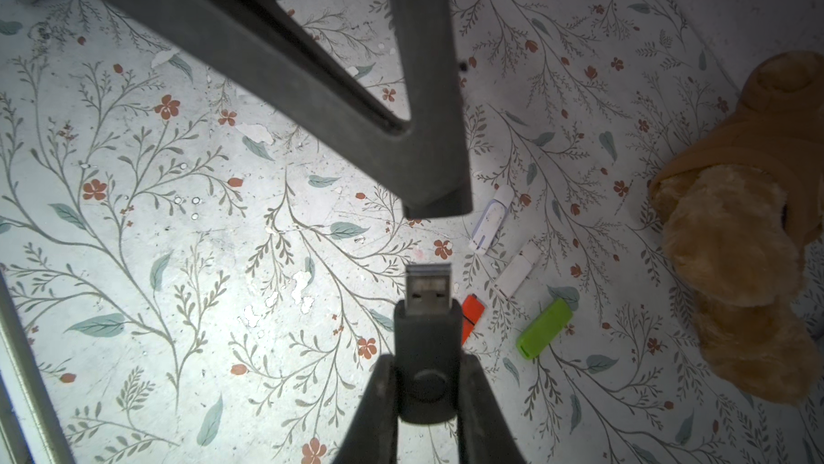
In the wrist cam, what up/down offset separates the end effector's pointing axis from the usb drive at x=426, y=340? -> Up: 1.5cm
